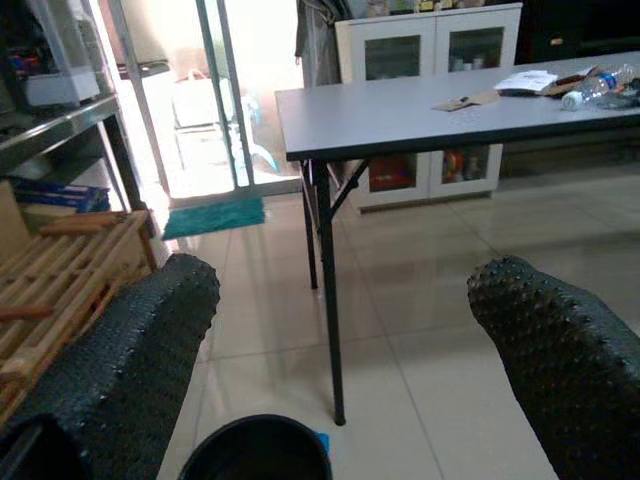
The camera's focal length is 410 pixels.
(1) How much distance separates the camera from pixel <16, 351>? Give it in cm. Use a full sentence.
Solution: In camera coordinates, pixel <16, 351> has a depth of 65.6 centimeters.
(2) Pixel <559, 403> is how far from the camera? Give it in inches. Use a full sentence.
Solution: In this image, the depth of pixel <559, 403> is roughly 2.9 inches.
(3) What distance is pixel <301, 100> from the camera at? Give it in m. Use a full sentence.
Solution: The distance between the lens and pixel <301, 100> is 1.069 meters.
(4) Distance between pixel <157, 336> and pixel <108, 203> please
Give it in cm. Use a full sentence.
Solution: Pixel <108, 203> lies at a distance from pixel <157, 336> of about 144.4 centimeters.
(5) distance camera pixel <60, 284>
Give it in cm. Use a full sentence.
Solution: Pixel <60, 284> lies at roughly 83.2 centimeters from the camera.
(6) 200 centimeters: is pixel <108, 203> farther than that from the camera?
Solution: No.
